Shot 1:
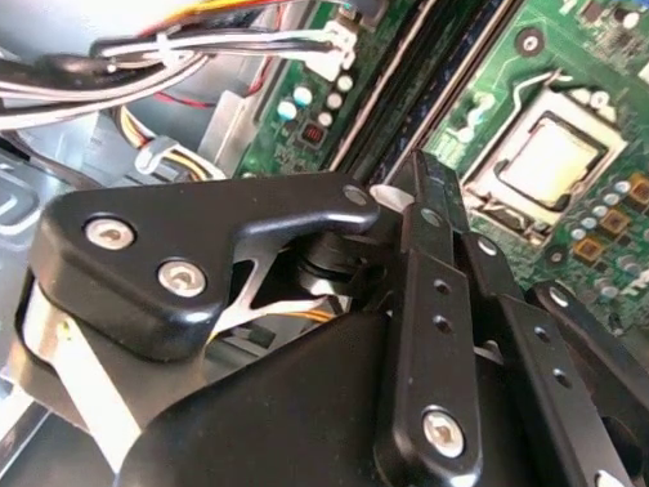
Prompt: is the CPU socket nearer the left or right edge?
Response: Right.

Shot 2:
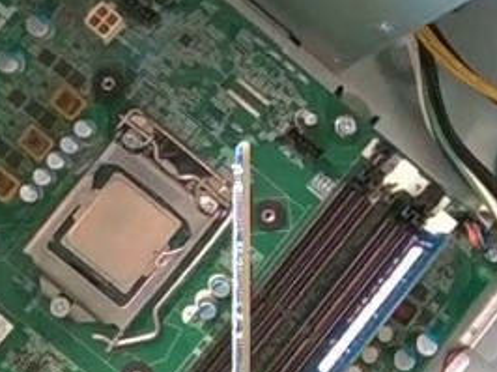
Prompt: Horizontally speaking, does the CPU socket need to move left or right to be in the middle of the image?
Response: Right.

